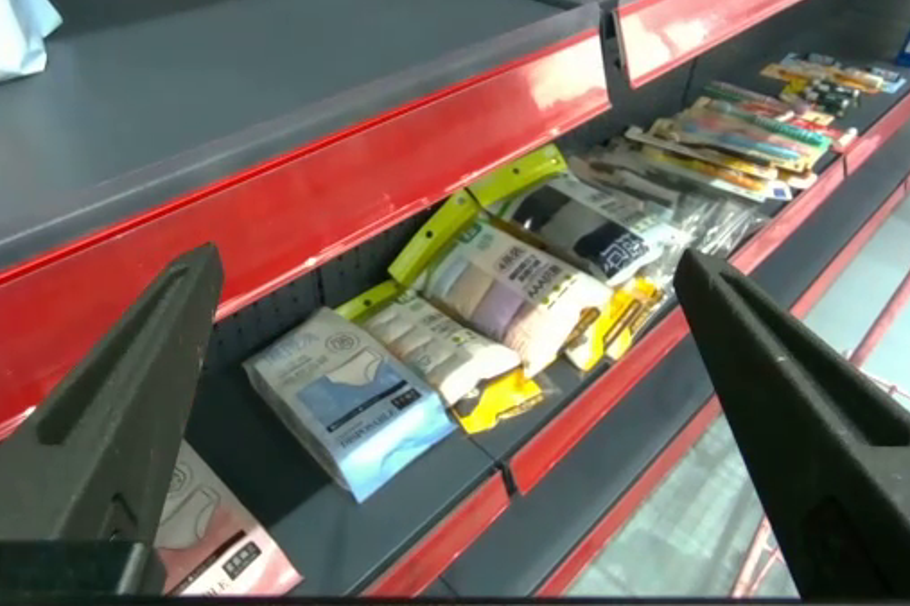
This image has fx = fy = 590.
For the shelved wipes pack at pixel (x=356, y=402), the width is 4.9 inches.
